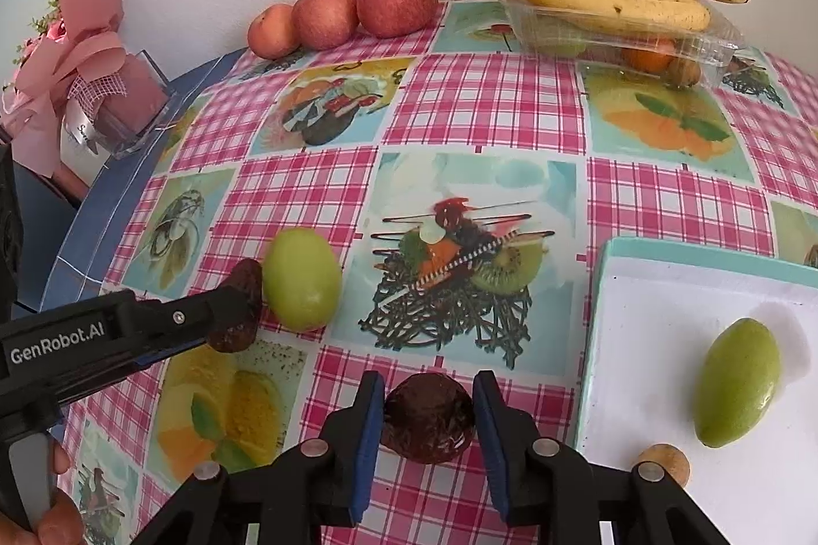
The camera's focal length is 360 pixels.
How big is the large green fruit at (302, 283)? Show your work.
Actual size ≈ 4.9 cm
Edges: (298, 227), (306, 331)
Size in the image = √((306 - 298)² + (331 - 227)²) = 104 px
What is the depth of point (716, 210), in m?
0.141
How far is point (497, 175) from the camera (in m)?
0.180
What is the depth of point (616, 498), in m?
0.062
